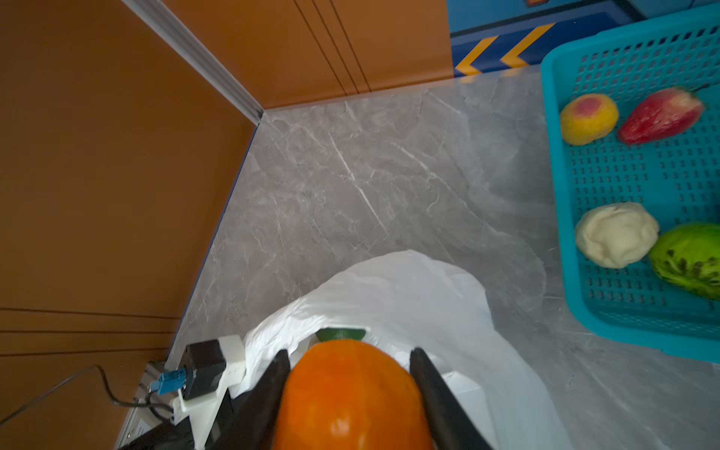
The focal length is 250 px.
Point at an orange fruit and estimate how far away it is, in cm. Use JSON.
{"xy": [351, 404], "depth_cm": 6.3}
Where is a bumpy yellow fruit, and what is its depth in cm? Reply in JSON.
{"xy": [588, 116], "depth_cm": 34.7}
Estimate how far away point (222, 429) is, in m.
0.249
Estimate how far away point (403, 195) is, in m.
0.494
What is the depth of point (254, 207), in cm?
67.2
